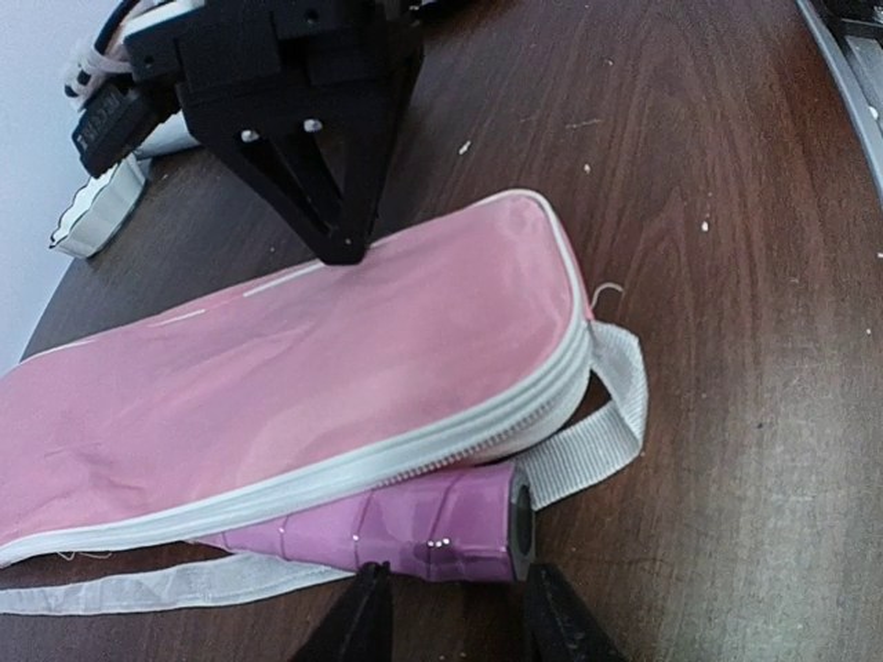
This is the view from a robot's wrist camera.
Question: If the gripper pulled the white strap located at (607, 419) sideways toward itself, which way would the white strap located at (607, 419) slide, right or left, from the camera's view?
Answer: left

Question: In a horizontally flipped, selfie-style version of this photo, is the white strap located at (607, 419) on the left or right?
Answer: left

